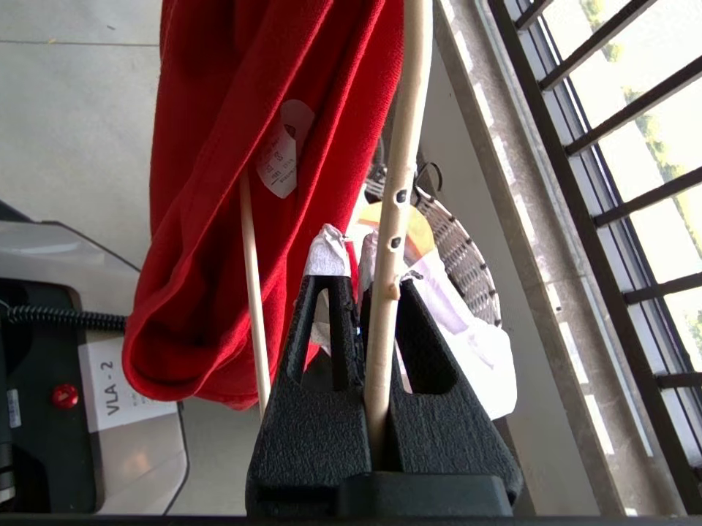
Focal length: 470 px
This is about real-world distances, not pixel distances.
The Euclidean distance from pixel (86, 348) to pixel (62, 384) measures 4.6 centimetres.
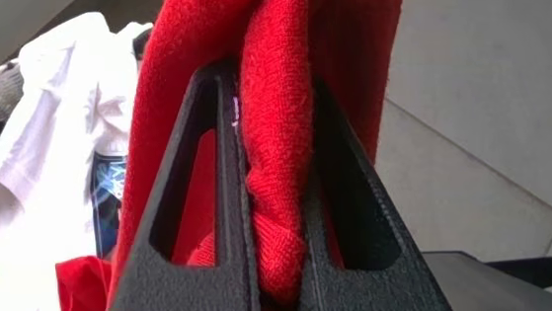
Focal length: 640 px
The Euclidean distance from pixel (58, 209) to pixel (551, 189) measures 82.7 centimetres.
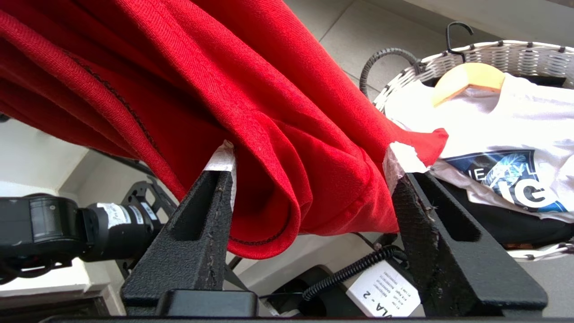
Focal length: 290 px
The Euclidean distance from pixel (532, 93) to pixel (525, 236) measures 21.0 centimetres.
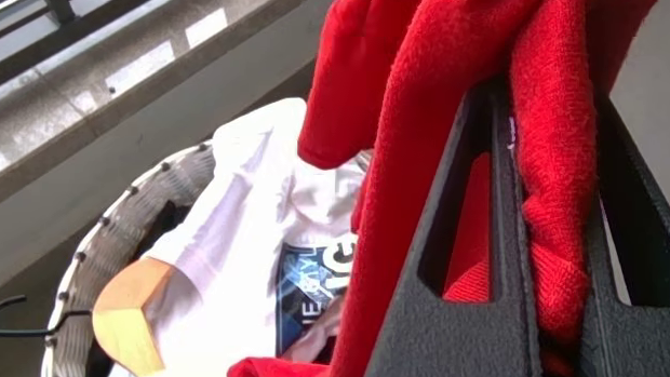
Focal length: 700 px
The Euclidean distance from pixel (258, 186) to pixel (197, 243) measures 8.1 centimetres.
